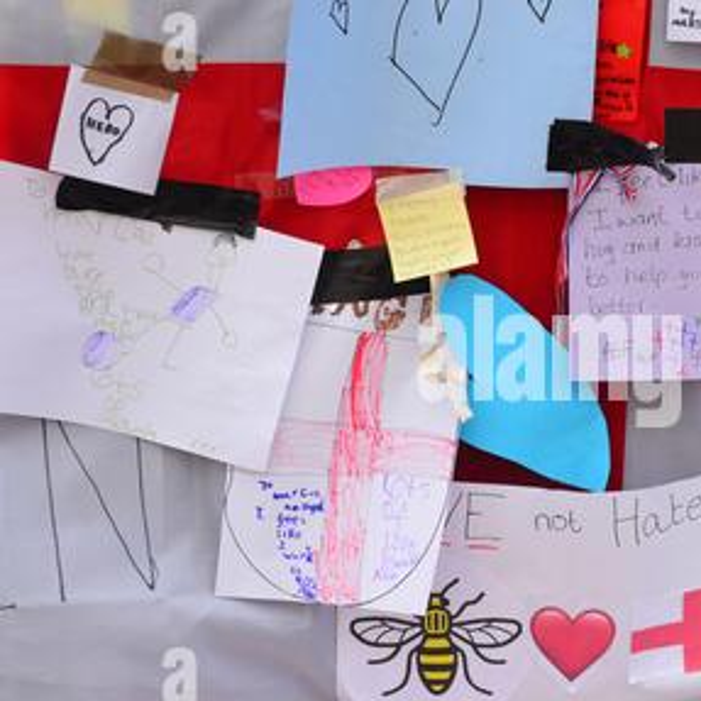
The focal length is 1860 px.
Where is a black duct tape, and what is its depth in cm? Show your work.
Pixel: (167, 206)
Endpoints: (57, 194), (257, 213)
Size in pixels = sqrt((257 - 57)**2 + (213 - 194)**2) = 201 px
True size ~ 17.9 cm
Depth = focal length * true size / size in pixels = 1860 * 17.9 / 201 = 165.6 cm
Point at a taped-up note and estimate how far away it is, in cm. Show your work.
Pixel: (120, 116)
Endpoints: (94, 179), (150, 42)
Size in pixels = sqrt((150 - 94)**2 + (179 - 42)**2) = 148 px
True size ~ 13.0 cm
Depth = focal length * true size / size in pixels = 1860 * 13.0 / 148 = 163.4 cm
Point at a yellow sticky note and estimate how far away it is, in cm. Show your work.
Pixel: (426, 225)
Endpoints: (406, 177), (443, 272)
Size in pixels = sqrt((443 - 406)**2 + (272 - 177)**2) = 102 px
True size ~ 9.0 cm
Depth = focal length * true size / size in pixels = 1860 * 9.0 / 102 = 164.1 cm
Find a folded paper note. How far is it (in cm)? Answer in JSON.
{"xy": [575, 609], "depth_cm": 171.2}
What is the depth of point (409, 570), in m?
1.680
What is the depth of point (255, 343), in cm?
166.4
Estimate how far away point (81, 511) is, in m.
1.698
